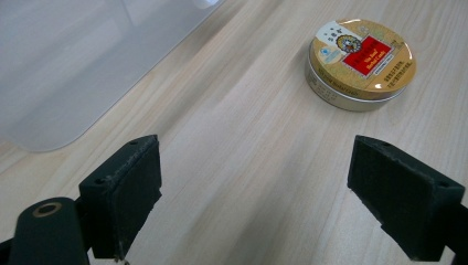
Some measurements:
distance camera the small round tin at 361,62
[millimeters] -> Roughly 160 millimeters.
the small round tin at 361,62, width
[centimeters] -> Close to 6.6 centimeters.
